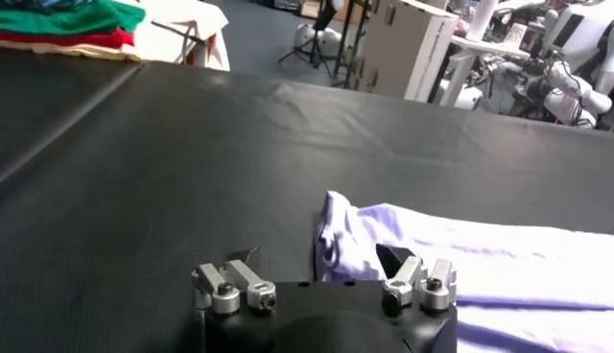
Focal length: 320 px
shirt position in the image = 460,259
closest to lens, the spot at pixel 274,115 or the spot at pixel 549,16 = The spot at pixel 274,115
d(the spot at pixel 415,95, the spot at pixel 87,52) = 117 cm
